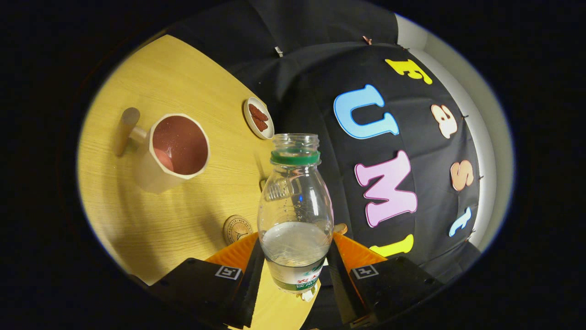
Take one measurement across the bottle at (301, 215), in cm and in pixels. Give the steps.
True span: about 5.5 cm
Edges: (257, 215), (333, 215)
Span in pixels = 333 - 257 = 76 px
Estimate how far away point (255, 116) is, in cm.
56.8
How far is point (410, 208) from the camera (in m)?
0.565
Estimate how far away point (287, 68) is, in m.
0.750
